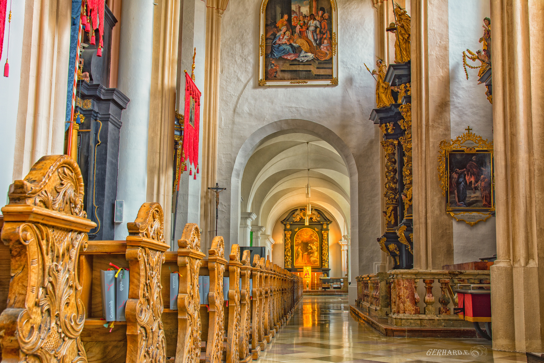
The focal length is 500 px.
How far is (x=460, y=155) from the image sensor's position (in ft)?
26.1

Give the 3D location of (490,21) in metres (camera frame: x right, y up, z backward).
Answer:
(2.56, 1.87, -5.82)

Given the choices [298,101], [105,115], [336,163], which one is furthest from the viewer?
[336,163]

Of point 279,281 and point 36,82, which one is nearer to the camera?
point 36,82

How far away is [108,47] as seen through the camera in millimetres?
7660

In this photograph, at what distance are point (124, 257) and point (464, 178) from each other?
665 cm

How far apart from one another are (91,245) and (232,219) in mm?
11441

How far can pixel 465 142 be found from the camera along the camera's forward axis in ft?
26.3

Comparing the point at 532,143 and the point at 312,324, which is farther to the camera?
the point at 312,324

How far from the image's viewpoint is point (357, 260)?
44.4 ft

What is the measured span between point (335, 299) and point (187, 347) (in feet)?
59.5

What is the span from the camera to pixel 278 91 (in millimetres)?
14164

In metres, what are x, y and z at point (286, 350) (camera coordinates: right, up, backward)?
(0.15, -1.76, -5.20)

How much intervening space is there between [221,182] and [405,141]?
19.6 feet

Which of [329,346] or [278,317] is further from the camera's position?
[278,317]

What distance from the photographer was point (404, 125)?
364 inches

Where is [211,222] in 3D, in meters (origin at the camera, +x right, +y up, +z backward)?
(-1.61, -1.08, -13.30)

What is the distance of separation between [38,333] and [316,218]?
2989cm

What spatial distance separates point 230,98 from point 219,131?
98 cm

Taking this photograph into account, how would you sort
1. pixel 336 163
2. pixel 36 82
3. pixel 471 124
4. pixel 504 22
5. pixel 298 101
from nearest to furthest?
pixel 36 82 → pixel 504 22 → pixel 471 124 → pixel 298 101 → pixel 336 163

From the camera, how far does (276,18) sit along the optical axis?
14578 mm

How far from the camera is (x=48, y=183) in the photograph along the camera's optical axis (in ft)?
5.05
